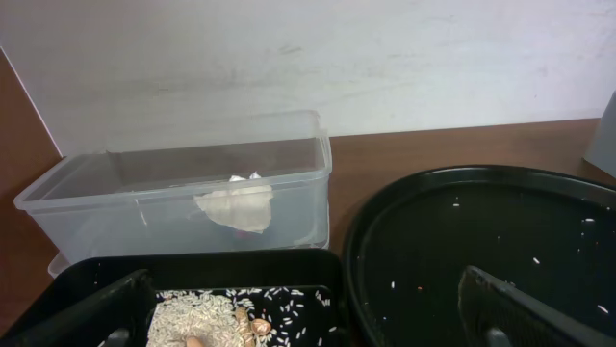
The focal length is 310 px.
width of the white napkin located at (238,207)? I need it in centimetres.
6.3 centimetres

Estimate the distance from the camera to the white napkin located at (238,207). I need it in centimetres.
30.4 centimetres

